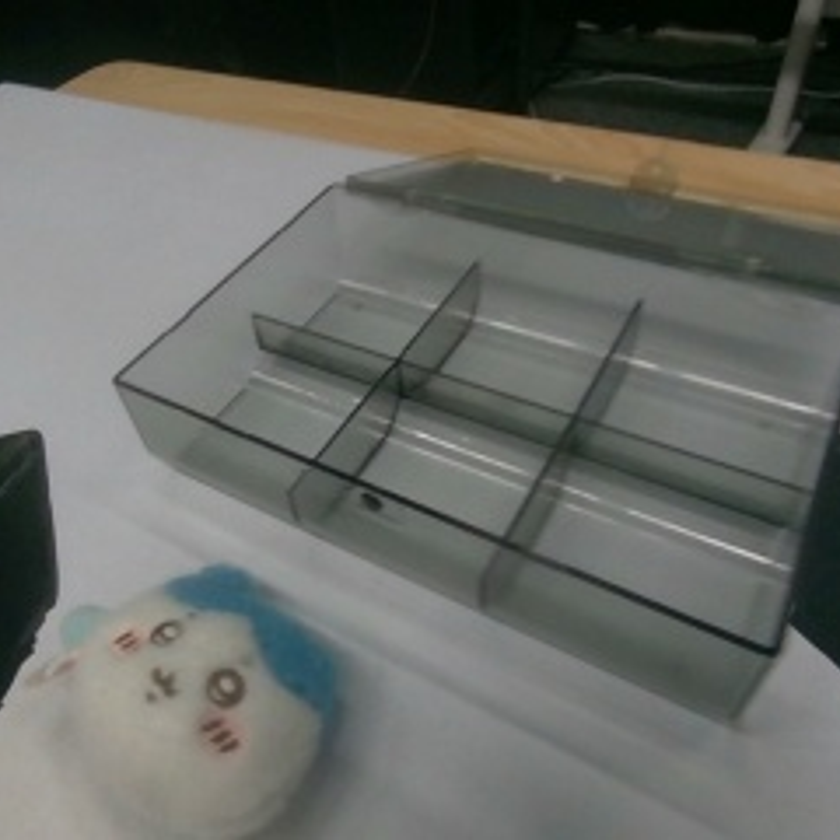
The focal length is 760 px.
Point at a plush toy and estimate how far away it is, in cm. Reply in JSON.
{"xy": [194, 673], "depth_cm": 16.9}
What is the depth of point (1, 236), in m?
0.390
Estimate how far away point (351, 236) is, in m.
0.301
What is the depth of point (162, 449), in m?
0.243
